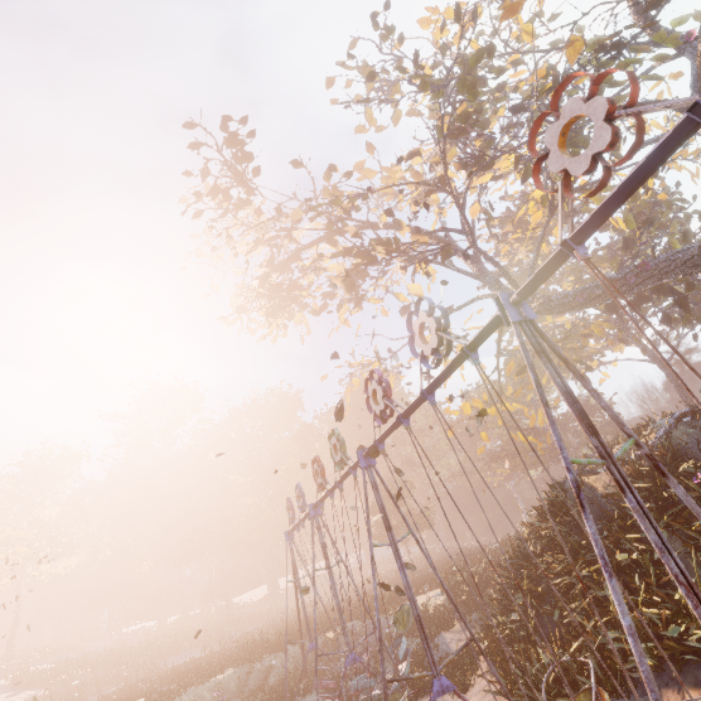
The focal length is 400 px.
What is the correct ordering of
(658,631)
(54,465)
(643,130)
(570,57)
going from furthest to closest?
(54,465)
(570,57)
(658,631)
(643,130)

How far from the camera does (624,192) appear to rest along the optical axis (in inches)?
140

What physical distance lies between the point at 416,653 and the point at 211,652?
2885 cm

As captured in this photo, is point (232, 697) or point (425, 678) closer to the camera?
point (425, 678)

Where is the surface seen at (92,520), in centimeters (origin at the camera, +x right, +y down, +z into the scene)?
(-3704, 2410, 5866)

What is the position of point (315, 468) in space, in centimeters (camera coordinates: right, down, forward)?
(-118, 390, 1373)

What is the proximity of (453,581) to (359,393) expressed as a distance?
38078 millimetres

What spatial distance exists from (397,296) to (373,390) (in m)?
16.8

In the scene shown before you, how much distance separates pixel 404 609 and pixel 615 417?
15.8ft

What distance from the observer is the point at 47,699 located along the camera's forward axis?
121 ft

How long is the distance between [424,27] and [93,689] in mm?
57505

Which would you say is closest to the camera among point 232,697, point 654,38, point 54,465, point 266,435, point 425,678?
point 425,678

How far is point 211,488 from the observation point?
63638mm

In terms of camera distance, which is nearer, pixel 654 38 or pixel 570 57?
pixel 570 57

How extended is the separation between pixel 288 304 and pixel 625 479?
2486 centimetres

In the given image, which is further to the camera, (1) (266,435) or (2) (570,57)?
(1) (266,435)

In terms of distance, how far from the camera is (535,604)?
1253cm

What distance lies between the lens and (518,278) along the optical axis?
4539 cm

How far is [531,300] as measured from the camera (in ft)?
59.2

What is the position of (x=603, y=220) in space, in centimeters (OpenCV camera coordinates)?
(239, -125, 380)

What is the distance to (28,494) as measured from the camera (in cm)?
5689

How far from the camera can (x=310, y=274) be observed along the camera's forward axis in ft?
82.5

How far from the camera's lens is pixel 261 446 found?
74.1m
